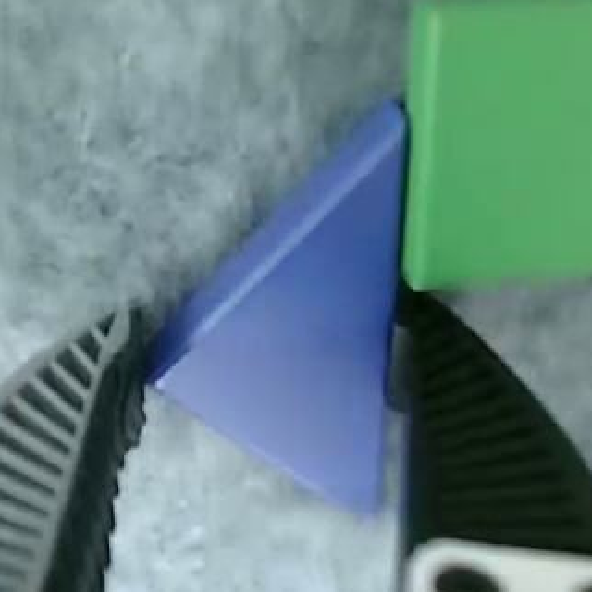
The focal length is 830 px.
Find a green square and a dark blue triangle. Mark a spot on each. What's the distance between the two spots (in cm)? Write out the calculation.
Green square: at (559, 135), depth ≈ 10.0 cm
Dark blue triangle: at (291, 350), depth ≈ 11.3 cm
Difference in the image plane ≈ 4.2 cm
Depth difference = 11.3 − 10.0 = 1.3 cm
Total distance = √(difference in the image plane² + depth difference²) = √(4.2² + 1.3²) = 4.4 cm
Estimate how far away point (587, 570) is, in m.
0.075
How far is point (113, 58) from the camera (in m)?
0.104
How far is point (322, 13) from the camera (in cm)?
10.2
